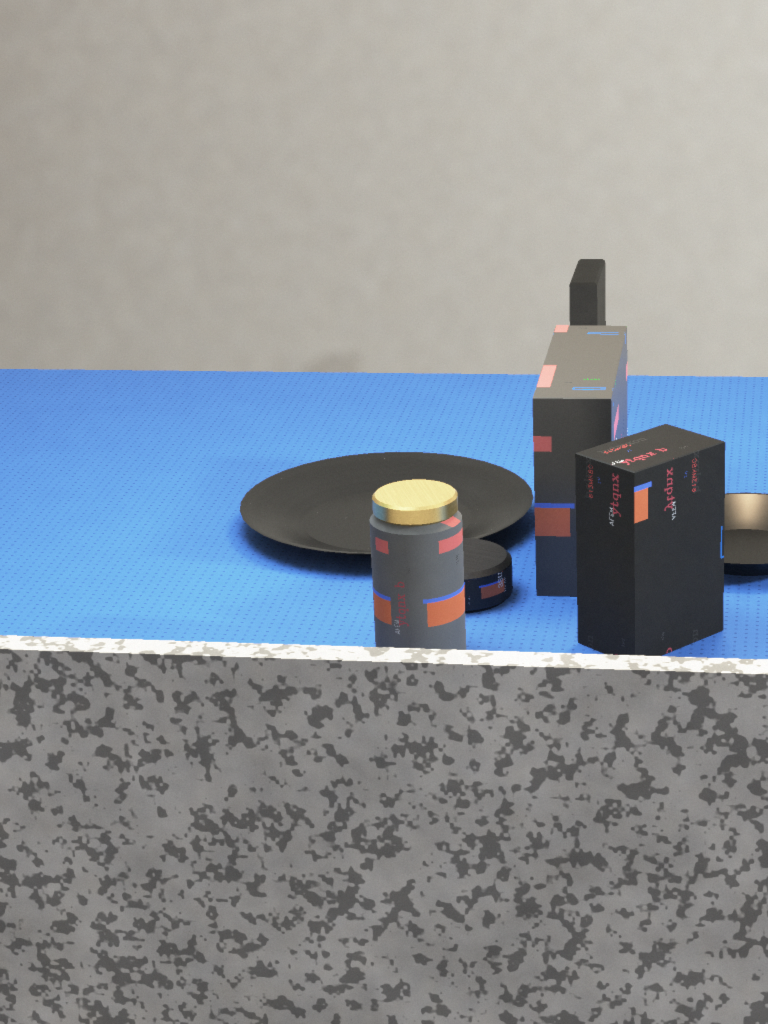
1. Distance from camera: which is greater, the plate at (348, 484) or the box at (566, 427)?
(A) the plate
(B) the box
(A)
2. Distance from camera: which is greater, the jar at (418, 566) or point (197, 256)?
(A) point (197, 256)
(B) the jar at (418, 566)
(A)
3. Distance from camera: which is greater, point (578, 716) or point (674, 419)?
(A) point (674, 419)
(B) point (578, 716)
(A)
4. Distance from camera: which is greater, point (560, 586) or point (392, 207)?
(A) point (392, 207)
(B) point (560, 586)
(A)
